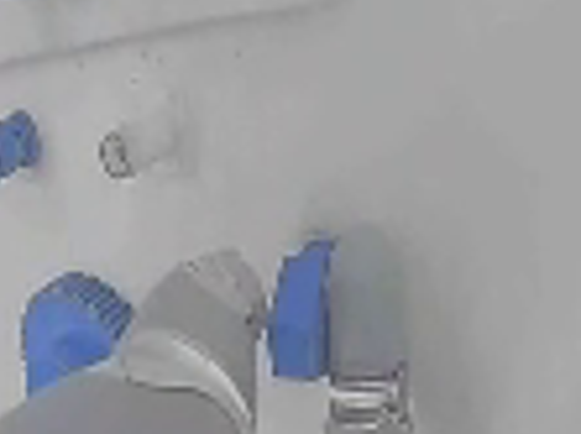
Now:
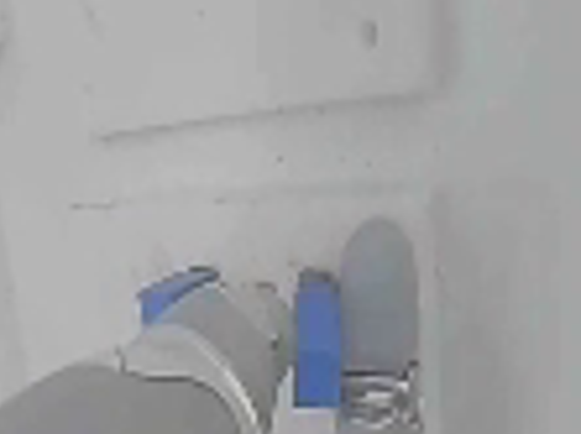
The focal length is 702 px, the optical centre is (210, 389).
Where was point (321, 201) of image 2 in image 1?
out of view
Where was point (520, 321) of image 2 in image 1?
out of view
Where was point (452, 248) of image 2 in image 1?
out of view
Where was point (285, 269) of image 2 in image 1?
out of view
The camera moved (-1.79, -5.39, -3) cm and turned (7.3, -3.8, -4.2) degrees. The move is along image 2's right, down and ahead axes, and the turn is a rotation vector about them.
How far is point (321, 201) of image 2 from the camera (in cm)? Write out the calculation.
Same point in image 1: out of view, so can't triangulate
Estimated depth ≈ 15.1 cm
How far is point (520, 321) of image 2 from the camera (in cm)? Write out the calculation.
Same point in image 1: out of view, so can't triangulate
Estimated depth ≈ 13.3 cm
